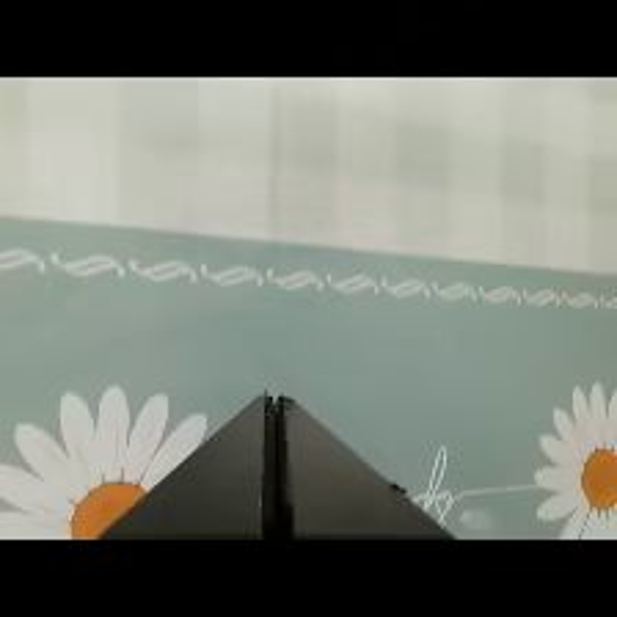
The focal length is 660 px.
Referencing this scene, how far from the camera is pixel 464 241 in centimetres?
39.0

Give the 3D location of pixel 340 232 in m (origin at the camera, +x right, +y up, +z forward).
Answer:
(0.028, 0.046, 0.352)

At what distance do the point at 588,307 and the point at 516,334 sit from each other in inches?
2.61

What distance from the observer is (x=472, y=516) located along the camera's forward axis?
0.377 meters

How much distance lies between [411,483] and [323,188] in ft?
0.545

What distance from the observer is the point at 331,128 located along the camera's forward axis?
355mm

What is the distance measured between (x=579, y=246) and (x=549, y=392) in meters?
0.100

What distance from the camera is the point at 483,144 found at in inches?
15.84

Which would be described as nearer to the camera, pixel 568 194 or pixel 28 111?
pixel 28 111

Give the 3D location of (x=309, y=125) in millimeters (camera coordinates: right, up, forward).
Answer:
(12, 102, 349)

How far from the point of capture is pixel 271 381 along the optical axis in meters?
0.328

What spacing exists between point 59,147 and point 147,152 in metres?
0.039

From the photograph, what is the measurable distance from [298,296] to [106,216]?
0.335ft

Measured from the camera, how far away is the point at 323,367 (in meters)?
0.341

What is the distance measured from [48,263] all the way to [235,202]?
0.094 meters

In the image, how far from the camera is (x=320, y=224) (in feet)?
1.140

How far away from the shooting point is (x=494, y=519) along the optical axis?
15.11 inches

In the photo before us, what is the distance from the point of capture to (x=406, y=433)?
361 mm

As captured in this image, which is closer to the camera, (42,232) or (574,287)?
(42,232)

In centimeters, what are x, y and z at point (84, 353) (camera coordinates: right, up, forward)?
(-8.9, -1.5, 28.8)
